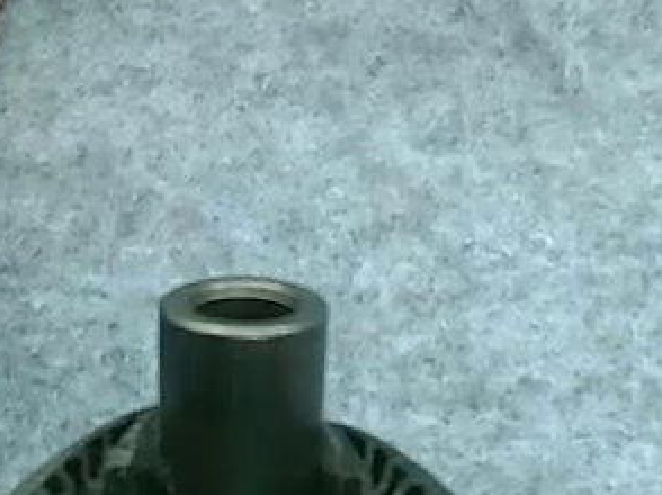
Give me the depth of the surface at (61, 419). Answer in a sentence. From where the picture was taken, the surface at (61, 419) is about 0.186m away.
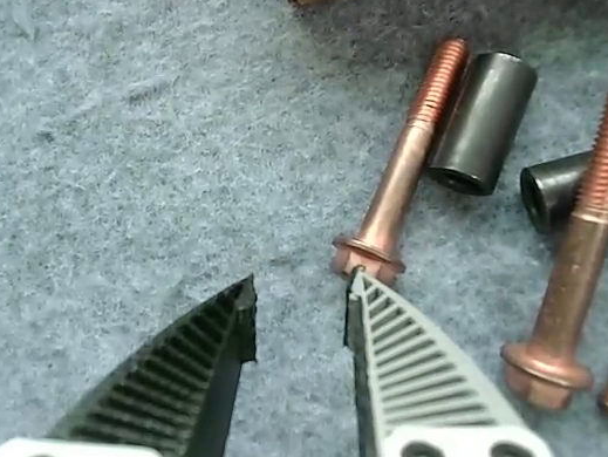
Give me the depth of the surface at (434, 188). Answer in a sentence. From where the picture was taken, the surface at (434, 188) is about 0.151m away.
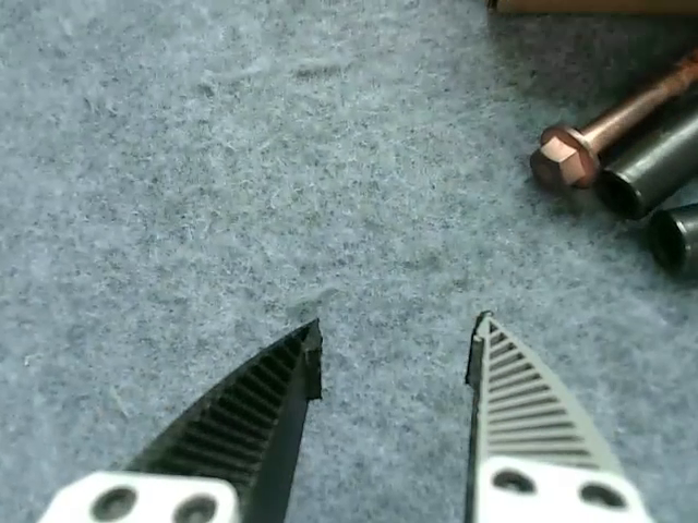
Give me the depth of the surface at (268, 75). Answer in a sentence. From where the picture was taken, the surface at (268, 75) is about 0.168m away.
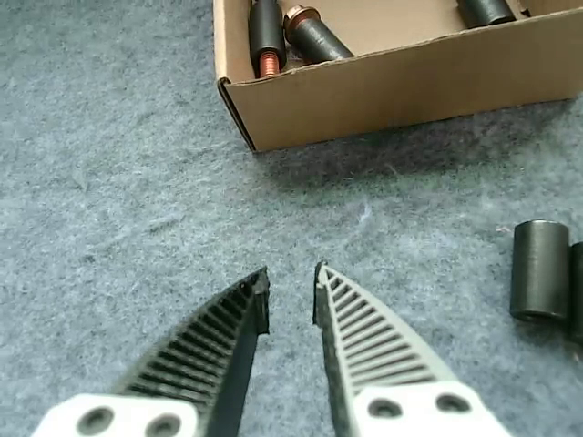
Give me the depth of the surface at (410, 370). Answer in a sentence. From where the picture was taken, the surface at (410, 370) is about 0.086m away.
